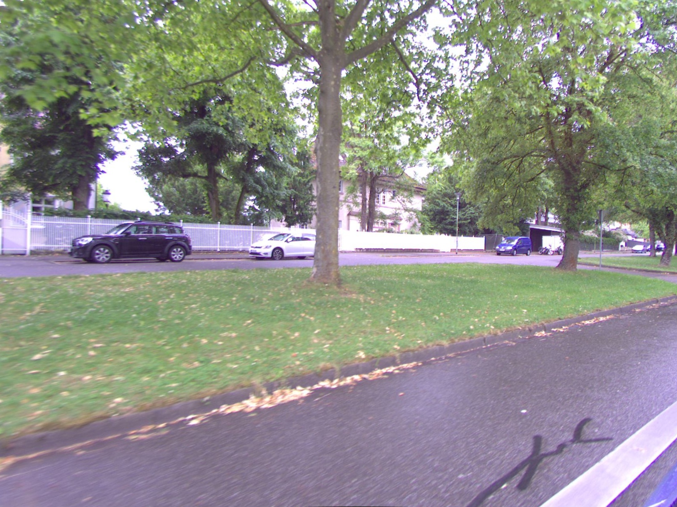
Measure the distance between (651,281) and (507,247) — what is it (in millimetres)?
22950

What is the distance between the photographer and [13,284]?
825cm

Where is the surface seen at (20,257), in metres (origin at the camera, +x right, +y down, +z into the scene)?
(-12.13, 0.13, 16.67)

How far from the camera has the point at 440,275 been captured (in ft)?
44.0

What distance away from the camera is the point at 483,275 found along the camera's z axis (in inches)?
559

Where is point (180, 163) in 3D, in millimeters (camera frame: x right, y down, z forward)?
(-9585, -5291, 26093)

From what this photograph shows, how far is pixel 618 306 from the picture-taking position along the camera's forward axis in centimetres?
1012

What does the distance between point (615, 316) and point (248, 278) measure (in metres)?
8.85

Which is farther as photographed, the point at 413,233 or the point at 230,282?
the point at 413,233

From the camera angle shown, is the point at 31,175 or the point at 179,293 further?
the point at 31,175

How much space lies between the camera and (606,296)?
11046 millimetres

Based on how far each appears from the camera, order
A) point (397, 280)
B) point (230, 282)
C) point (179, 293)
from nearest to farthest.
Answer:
point (179, 293), point (230, 282), point (397, 280)

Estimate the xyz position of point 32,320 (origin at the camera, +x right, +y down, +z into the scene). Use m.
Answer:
(-4.26, 0.90, 6.08)

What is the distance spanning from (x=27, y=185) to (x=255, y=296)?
19185mm

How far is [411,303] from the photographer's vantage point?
855 centimetres

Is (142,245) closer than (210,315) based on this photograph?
No

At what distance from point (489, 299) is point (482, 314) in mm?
1906

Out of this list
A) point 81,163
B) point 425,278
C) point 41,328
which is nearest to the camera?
point 41,328

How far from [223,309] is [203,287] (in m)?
1.83

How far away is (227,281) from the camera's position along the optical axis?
995 cm

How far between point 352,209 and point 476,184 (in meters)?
24.3

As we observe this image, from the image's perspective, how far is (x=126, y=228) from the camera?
16230mm

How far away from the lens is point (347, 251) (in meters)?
30.4
